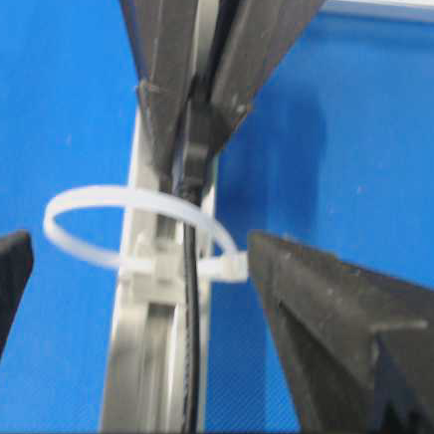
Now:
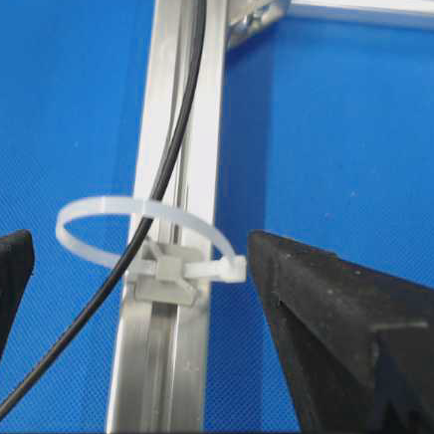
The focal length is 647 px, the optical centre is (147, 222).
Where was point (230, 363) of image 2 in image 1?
[231, 365]
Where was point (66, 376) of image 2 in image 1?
[59, 381]
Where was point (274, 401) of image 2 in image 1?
[277, 404]
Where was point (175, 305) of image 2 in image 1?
[173, 304]
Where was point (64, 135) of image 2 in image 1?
[56, 131]
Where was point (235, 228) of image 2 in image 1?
[234, 225]
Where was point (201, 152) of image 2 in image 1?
hidden
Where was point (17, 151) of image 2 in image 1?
[7, 148]
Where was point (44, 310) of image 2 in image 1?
[36, 312]
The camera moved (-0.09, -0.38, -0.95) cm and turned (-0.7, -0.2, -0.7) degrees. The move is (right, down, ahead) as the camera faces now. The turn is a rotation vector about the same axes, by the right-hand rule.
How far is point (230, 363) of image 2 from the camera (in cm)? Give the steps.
Same point in image 1: (231, 365)
Lens distortion: small
Corrected for the turn = (231, 365) rotated by (0.7, 0.2, 0.7) degrees = (231, 358)
Parallax in y = 358 - 363 = -5 px, too small to triangulate
Depth ≈ 22.4 cm
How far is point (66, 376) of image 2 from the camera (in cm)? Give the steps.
Same point in image 1: (59, 381)
Lens distortion: small
Corrected for the turn = (59, 381) rotated by (0.7, 0.2, 0.7) degrees = (60, 372)
Parallax in x = 60 - 66 = -6 px, too small to triangulate
Depth ≈ 22.1 cm
